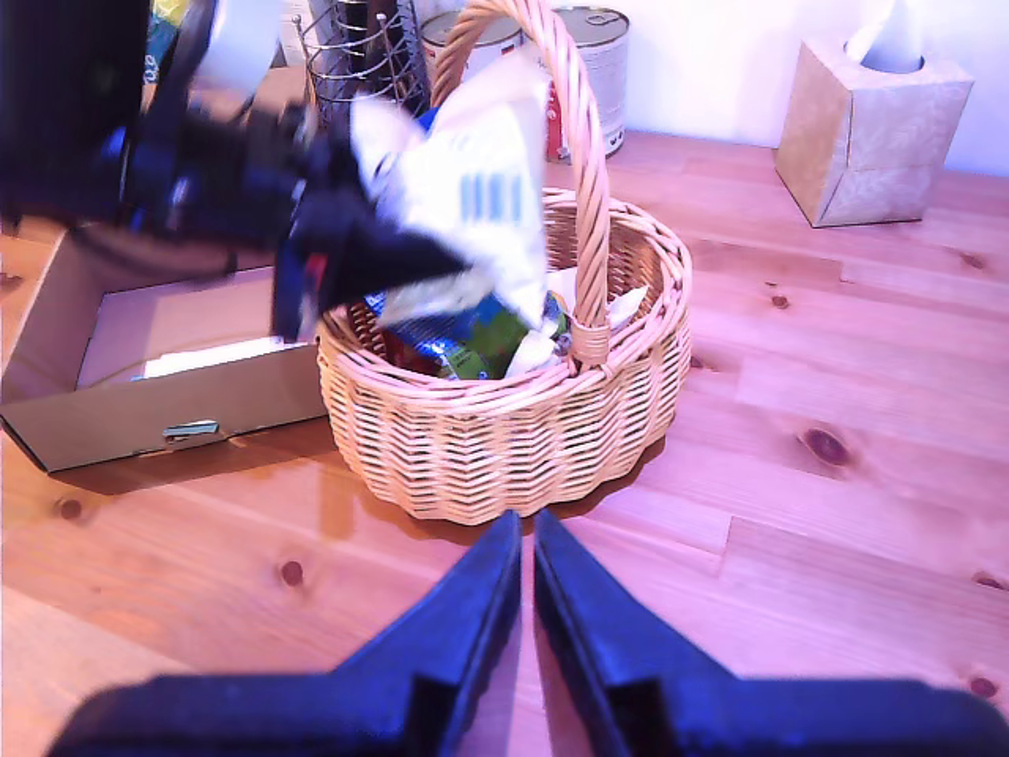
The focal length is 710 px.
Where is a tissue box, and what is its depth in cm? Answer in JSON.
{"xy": [867, 137], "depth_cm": 57.0}
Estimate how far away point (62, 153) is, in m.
0.269
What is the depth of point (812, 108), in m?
0.608
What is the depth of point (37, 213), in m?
0.286
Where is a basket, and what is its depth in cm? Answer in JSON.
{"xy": [453, 450], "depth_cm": 35.0}
